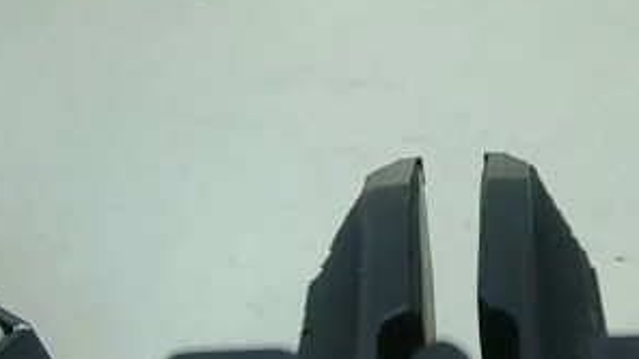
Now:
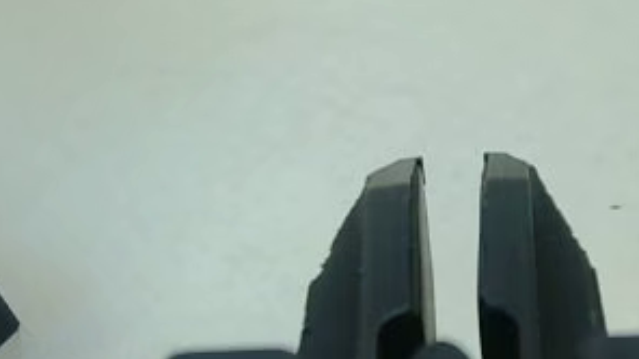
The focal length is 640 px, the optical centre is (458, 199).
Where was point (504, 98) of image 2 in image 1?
[511, 149]
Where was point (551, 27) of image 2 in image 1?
[556, 77]
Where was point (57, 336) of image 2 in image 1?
out of view
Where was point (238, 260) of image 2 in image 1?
[260, 307]
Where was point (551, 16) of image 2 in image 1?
[556, 67]
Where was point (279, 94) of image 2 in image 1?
[298, 142]
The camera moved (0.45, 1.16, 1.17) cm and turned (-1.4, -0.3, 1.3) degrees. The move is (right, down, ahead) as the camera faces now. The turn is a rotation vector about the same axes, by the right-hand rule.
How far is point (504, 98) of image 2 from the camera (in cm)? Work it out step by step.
Match in image 1: (511, 149)
Lens distortion: small
Corrected for the turn = (511, 149) rotated by (1.4, 0.3, -1.3) degrees = (513, 132)
Disparity in y = 132 - 98 = 34 px
Pixels from centre = 132 - 199 = -67 px
Depth = (focal length · move down - pixels from centre · move ahead) / disparity = (640 · 1.16 - (-67) · 1.17) / 34 = (742.4 - (-78.39)) / 34 = 820.79 / 34 = 24.1 cm
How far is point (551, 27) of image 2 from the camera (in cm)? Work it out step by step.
Match in image 1: (556, 77)
Lens distortion: small
Corrected for the turn = (556, 77) rotated by (1.4, 0.3, -1.3) degrees = (557, 58)
Disparity in y = 58 - 27 = 31 px
Pixels from centre = 58 - 199 = -141 px
Depth = (focal length · move down - pixels from centre · move ahead) / disparity = (640 · 1.16 - (-141) · 1.17) / 31 = (742.4 - (-164.97)) / 31 = 907.37 / 31 = 29.3 cm
